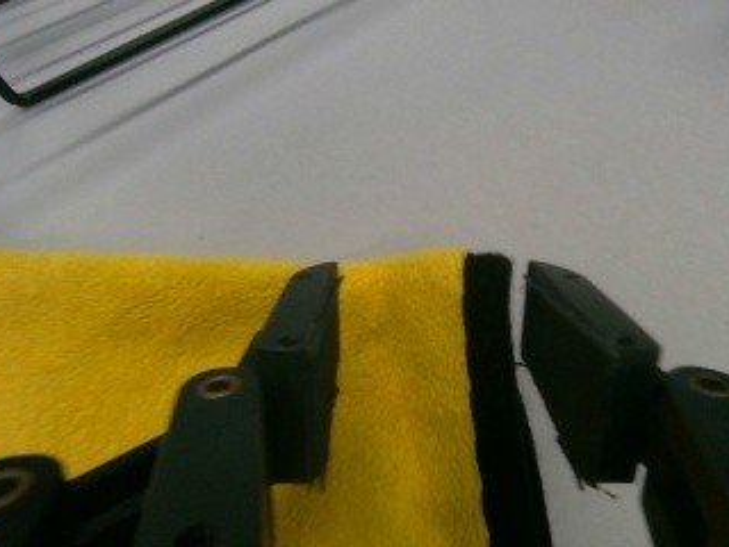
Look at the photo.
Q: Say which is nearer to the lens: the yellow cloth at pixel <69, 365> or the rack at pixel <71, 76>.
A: The yellow cloth, I think.
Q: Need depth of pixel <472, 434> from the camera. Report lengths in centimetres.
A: Close to 10.3 centimetres.
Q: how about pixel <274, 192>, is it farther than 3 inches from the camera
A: Yes
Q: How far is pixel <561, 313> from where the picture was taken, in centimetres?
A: I'd estimate 8.2 centimetres.
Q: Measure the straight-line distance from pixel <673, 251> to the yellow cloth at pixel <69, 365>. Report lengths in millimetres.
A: Roughly 171 millimetres.
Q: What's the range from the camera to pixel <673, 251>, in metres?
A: Roughly 0.156 metres from the viewpoint.
